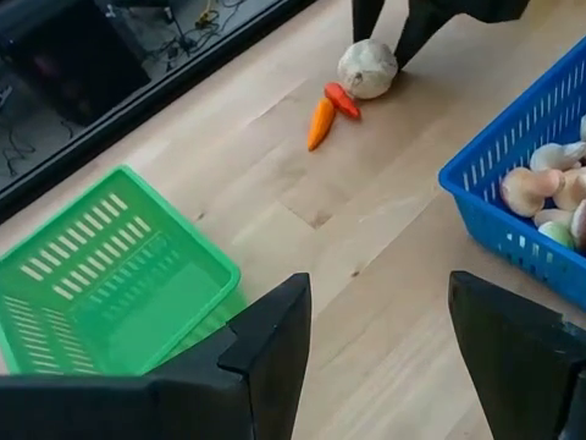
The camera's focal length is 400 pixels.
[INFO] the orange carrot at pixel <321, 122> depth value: 12.7 inches
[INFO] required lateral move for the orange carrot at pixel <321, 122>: Left
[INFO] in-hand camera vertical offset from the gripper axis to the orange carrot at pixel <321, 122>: Up 0.9 inches
